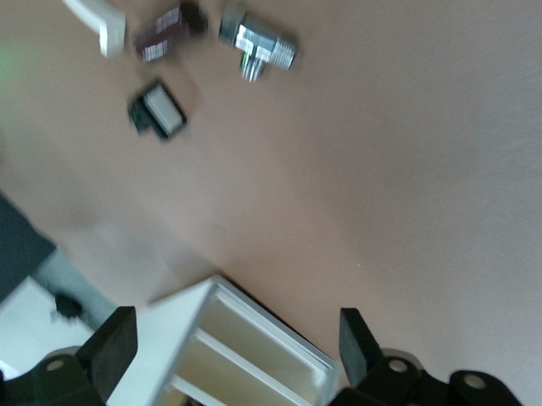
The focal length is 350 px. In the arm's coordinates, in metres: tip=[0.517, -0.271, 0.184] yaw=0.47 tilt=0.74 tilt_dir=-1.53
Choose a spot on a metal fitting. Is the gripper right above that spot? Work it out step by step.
Metal fitting: at (263, 44)
Where the gripper would land: (325, 127)
Error right in the picture: about -0.048 m
Error up in the picture: about 0.069 m
Picture right, in the arm's axes = (cos(yaw), sin(yaw)) = (cos(0.47), sin(0.47)) = (0.892, 0.453)
Picture up, in the arm's axes = (-sin(yaw), cos(yaw)) = (-0.453, 0.892)
Move = error right * picture right + error up * picture up = -0.048 * (0.892, 0.453) + 0.069 * (-0.453, 0.892) = (-0.074, 0.040) m
New position = tip + move = (0.517, -0.271) + (-0.074, 0.040) = (0.443, -0.231) m
Distance to move = sqrt((-0.074)^2 + 0.040^2) = 0.084 m
Lined up (within 0.02 m)? 0.084 >= 0.02, so no
